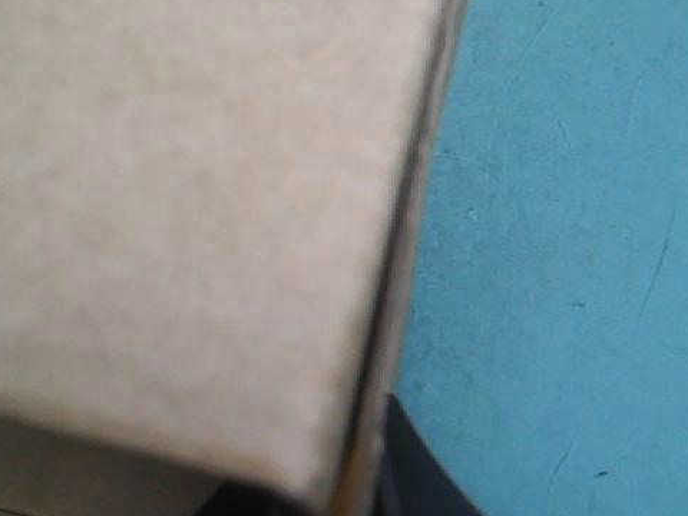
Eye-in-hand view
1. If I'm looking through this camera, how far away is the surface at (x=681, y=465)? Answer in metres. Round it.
0.23 meters
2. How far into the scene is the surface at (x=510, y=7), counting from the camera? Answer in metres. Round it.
0.28 meters
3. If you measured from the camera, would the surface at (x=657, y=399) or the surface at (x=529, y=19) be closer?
the surface at (x=657, y=399)
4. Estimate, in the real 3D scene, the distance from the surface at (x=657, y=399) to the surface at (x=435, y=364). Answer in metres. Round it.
0.07 meters
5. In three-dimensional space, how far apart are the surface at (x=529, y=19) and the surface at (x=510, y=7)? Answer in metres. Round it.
0.01 meters
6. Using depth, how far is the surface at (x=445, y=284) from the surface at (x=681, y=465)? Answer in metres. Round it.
0.10 meters
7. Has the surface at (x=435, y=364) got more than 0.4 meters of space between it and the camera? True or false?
false
